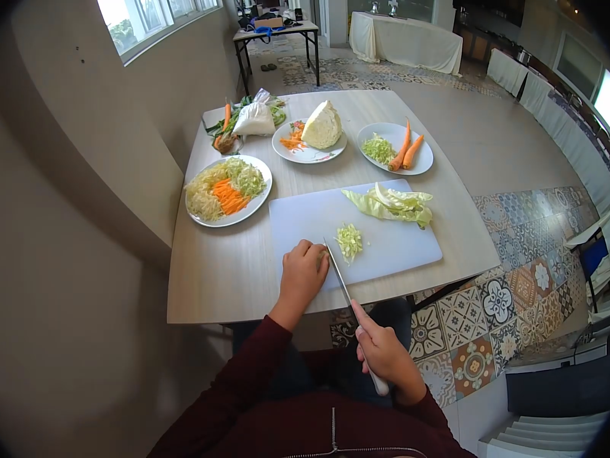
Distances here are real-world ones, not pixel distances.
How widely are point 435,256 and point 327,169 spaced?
1.123 ft

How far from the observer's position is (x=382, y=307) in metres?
0.666

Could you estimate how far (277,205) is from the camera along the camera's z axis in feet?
1.752

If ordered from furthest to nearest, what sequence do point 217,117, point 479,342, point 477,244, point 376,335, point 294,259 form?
point 479,342 → point 217,117 → point 477,244 → point 294,259 → point 376,335

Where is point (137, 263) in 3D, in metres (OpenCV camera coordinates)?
(-0.425, 0.085, 0.480)

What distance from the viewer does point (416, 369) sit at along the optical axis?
0.900 feet

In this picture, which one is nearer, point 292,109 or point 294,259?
point 294,259

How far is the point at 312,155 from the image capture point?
1.998ft

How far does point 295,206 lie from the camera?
52.7 cm

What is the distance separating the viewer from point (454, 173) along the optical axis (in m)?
0.570

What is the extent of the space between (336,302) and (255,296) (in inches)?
6.23

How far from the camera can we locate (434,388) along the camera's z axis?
0.828m

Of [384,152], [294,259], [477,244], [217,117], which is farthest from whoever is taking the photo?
[217,117]

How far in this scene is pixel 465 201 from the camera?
517mm

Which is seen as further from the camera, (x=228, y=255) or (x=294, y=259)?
(x=228, y=255)

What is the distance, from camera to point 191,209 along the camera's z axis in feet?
1.706

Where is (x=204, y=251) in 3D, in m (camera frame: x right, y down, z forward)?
(-0.224, 0.050, 0.490)

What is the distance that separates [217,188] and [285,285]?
303 millimetres

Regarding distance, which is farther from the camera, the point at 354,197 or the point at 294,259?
the point at 354,197

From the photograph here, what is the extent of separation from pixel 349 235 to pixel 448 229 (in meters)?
0.253

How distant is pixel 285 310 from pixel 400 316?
1.377 feet

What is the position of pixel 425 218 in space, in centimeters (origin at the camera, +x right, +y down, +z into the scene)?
(26.3, -2.3, 46.6)

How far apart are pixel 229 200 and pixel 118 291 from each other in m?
0.366
